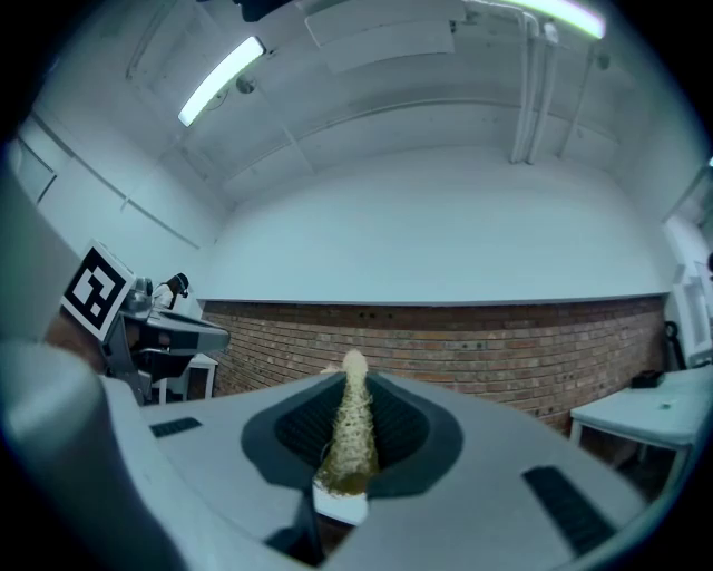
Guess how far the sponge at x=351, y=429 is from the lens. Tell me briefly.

Around 3.3 in.

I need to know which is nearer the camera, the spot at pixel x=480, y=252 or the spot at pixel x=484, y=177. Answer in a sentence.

Pretty sure it's the spot at pixel x=480, y=252.

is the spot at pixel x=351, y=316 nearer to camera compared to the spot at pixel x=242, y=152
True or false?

True

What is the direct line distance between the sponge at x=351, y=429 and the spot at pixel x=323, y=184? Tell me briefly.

Best guess: 77.9 in.

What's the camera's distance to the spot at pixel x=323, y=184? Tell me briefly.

63.7 in from the camera.

